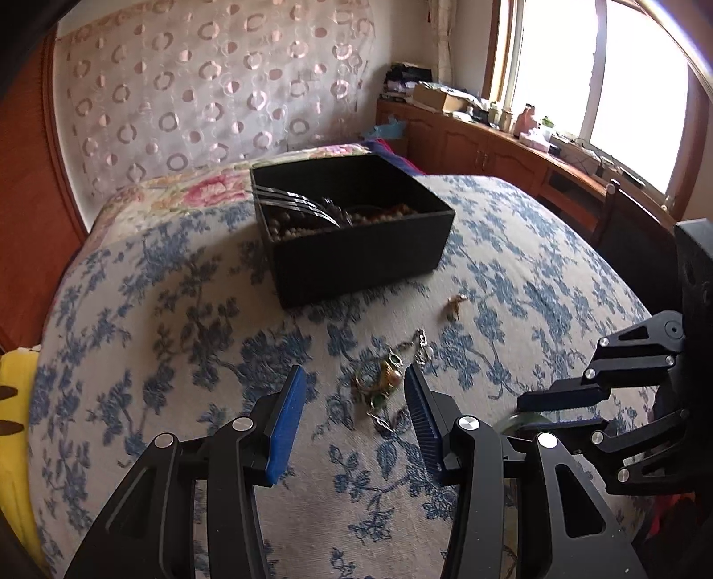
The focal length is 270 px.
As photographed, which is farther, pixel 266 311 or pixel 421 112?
pixel 421 112

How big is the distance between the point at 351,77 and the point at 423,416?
7.515 ft

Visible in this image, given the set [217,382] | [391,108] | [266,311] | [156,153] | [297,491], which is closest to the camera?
[297,491]

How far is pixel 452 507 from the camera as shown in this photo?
0.103 m

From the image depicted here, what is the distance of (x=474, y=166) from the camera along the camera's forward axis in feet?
4.364

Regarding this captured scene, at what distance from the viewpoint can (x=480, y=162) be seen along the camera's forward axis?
4.201ft

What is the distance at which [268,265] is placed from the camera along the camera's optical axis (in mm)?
211

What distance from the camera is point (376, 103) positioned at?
1.816 metres

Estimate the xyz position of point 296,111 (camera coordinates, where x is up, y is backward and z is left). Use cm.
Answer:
(141.3, -163.0, 44.3)

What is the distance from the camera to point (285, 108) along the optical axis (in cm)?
158.3

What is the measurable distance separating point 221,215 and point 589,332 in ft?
1.283

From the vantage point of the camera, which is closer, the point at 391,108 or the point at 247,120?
the point at 247,120

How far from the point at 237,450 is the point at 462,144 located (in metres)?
1.736

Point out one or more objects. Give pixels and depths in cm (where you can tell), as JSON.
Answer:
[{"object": "black box", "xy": [357, 232], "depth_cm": 15.6}, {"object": "chain", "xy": [386, 379]}, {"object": "flowered bedspread", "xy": [178, 192], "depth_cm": 93.3}]

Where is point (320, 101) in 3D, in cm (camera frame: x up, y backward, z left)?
(150.1, -163.0, 26.8)

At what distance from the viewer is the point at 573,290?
222 millimetres

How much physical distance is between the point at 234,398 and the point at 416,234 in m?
0.152

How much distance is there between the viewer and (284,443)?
79 mm
